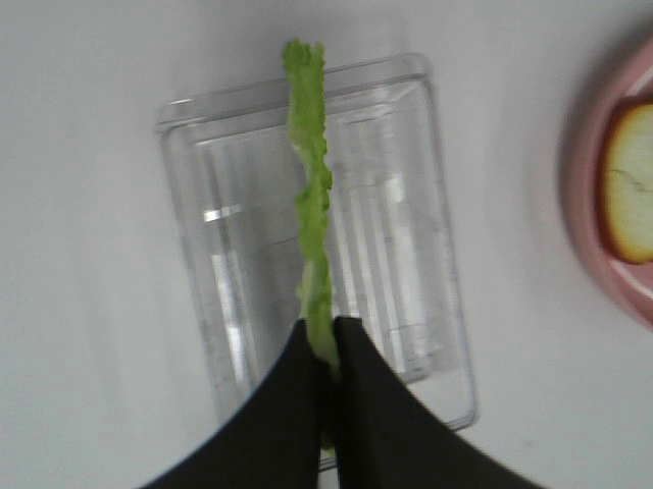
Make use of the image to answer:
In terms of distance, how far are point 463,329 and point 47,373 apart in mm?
243

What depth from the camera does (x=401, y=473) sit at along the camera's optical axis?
0.201ft

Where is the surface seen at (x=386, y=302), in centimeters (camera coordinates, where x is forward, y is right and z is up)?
(30.8, 3.8, -4.9)

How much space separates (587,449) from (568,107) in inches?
8.78

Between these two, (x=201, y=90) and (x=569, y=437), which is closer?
(x=201, y=90)

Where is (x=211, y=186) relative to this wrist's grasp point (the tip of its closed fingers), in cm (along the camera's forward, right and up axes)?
(16.6, -6.4, 5.2)

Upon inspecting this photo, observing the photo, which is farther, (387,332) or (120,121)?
(387,332)

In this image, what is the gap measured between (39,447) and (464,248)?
271 millimetres

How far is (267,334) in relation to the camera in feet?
0.983

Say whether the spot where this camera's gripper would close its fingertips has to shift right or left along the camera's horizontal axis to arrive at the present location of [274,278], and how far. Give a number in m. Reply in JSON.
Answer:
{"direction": "left", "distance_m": 0.029}

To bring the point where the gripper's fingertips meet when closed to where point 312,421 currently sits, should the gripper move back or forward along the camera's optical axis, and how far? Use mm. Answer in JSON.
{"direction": "back", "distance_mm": 42}

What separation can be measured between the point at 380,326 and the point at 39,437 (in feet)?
0.666

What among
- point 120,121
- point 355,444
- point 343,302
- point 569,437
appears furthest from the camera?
point 569,437

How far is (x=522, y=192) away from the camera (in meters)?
0.311

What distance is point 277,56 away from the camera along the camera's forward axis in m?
0.285

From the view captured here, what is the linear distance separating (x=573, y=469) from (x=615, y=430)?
3.8cm

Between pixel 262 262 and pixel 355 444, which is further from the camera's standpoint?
pixel 262 262

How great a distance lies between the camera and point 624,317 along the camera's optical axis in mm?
330

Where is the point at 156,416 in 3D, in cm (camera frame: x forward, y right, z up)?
(29.3, -9.7, -11.2)

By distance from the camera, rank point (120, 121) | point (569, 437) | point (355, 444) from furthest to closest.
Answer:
point (569, 437) → point (120, 121) → point (355, 444)

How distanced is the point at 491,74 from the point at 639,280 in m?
0.160

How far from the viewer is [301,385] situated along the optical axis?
87mm

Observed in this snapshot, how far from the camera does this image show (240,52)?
0.282 metres

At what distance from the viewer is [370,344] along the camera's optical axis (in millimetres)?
103

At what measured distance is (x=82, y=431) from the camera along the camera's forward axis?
287 mm

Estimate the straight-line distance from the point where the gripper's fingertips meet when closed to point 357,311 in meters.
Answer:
0.188

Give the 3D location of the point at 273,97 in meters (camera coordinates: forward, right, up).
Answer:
(0.287, -0.029, 0.071)
